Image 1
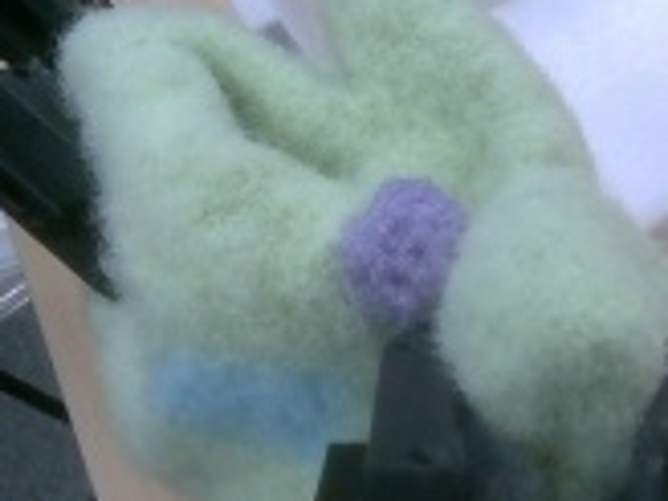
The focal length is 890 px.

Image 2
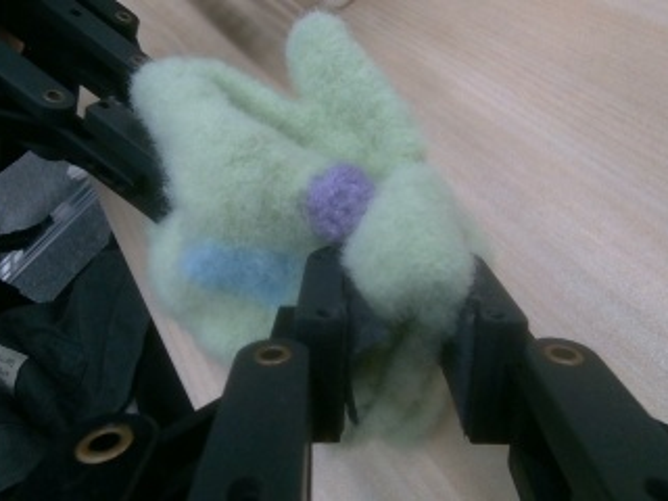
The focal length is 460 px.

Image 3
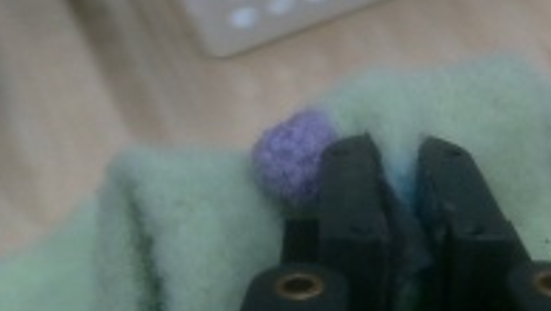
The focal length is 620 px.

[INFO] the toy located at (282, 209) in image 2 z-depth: 9 cm
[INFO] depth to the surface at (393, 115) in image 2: 9 cm
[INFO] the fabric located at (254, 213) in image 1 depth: 9 cm
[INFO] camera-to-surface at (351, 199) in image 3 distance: 8 cm
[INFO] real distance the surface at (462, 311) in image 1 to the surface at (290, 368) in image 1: 2 cm
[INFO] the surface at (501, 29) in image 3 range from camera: 25 cm
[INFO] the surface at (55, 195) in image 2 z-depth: 132 cm
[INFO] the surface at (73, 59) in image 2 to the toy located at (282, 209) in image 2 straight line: 12 cm
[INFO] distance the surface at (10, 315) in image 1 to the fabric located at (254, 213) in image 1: 132 cm
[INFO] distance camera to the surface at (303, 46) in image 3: 25 cm
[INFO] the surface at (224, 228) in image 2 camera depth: 11 cm
